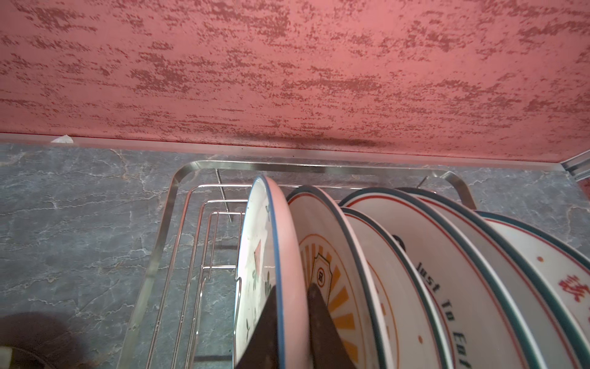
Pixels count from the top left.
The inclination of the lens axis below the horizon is 62 degrees.
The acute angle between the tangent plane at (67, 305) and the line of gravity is 90 degrees.
